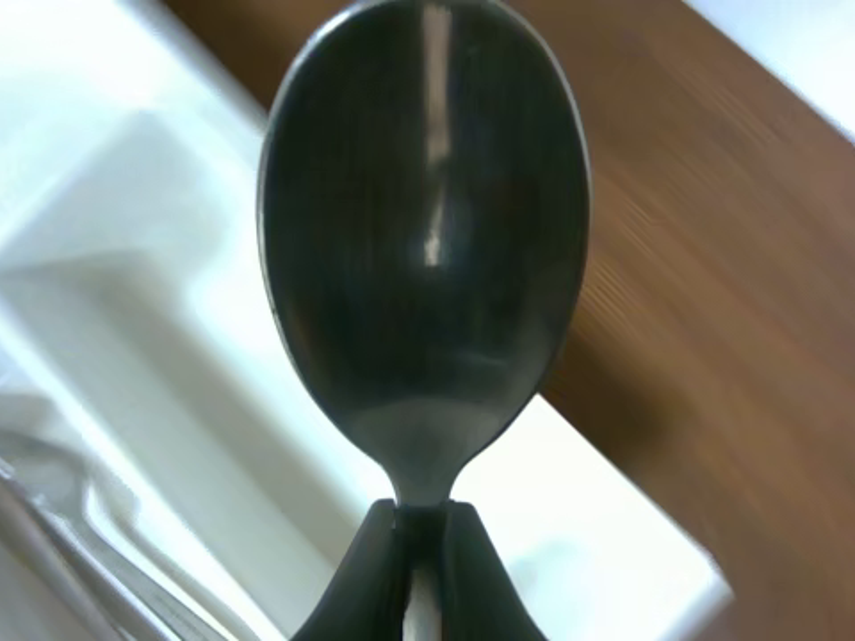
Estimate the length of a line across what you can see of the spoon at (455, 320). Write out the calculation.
Physical size ≈ 4.7 cm
Edges: (276, 320), (567, 320)
Apparent size = 567 − 276 = 291 px
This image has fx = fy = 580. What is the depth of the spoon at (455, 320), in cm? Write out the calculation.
Distance from the camera = focal length × physical size / apparent size = 580 × 4.7 / 291 = 9.4 cm
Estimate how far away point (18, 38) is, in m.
0.242
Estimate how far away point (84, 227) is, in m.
0.228
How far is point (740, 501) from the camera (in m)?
0.232
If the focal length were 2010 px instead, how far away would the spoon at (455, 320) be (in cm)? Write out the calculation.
Distance from the camera = focal length × physical size / apparent size = 2010 × 4.7 / 291 = 32.5 cm
